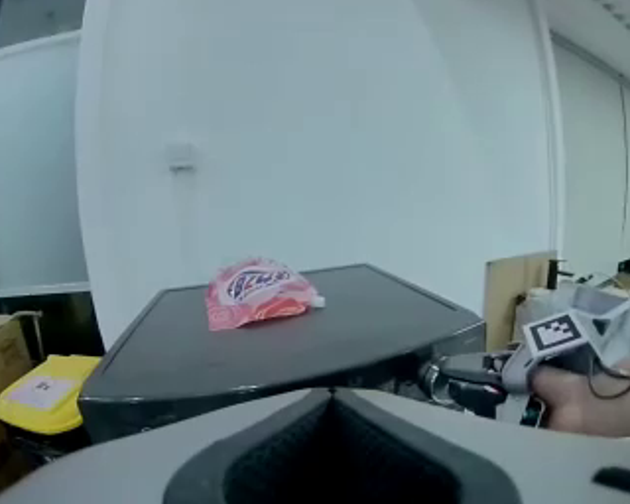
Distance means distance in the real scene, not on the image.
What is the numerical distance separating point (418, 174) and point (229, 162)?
761mm

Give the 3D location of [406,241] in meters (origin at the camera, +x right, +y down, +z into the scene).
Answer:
(0.387, -0.046, 1.218)

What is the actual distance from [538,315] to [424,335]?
4.203 feet

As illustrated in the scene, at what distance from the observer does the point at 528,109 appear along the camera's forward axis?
1.316 meters

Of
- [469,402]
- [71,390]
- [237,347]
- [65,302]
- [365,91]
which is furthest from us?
[65,302]

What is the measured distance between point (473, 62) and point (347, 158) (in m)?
0.865

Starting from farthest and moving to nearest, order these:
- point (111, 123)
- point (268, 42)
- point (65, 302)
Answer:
point (65, 302) → point (268, 42) → point (111, 123)

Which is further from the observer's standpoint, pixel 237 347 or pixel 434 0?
pixel 434 0

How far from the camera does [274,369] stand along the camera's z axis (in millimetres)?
362

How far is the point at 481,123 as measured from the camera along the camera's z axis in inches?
48.86

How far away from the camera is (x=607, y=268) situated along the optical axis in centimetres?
211.9

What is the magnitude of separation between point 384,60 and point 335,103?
308mm

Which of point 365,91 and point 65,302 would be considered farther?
point 65,302

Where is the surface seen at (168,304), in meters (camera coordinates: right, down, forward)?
(-0.340, 0.121, 0.649)

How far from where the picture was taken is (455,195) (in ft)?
4.108

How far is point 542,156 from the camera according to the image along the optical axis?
138.0 cm

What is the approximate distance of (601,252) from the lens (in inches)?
80.21

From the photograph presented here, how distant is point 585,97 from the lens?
5.634 feet

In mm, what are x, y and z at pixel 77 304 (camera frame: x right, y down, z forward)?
(-1132, 248, 1206)

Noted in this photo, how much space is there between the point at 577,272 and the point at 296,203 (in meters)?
2.414

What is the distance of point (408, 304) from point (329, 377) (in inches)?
9.98

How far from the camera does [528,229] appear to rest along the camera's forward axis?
4.622 ft

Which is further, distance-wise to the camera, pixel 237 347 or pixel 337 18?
pixel 337 18
